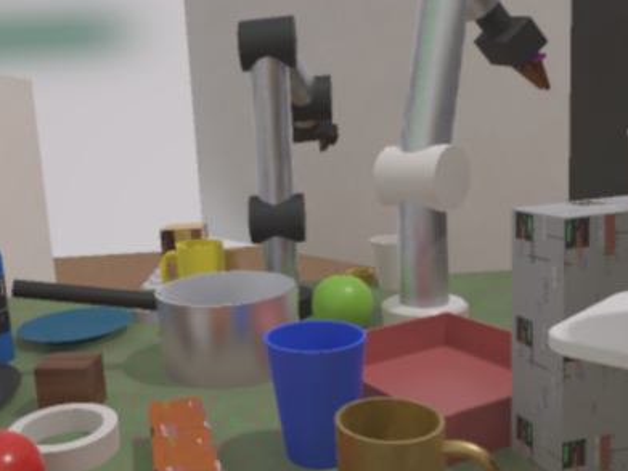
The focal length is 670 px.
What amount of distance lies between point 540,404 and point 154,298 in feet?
1.406

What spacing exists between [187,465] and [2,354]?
0.452m

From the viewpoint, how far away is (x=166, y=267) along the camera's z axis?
1.107m

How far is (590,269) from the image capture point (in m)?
0.509

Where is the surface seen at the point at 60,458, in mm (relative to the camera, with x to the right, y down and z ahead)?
(-215, 190, 542)

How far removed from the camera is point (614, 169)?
3.471 feet

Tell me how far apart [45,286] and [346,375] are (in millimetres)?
398

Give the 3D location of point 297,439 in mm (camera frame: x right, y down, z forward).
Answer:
(-15, 168, 554)

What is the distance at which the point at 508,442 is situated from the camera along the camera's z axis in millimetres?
593

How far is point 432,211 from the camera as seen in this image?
866 millimetres

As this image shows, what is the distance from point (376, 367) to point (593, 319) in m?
0.459

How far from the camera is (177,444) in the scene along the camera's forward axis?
52.3 cm

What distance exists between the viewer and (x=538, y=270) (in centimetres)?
52.8

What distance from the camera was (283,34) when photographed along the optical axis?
3.022ft
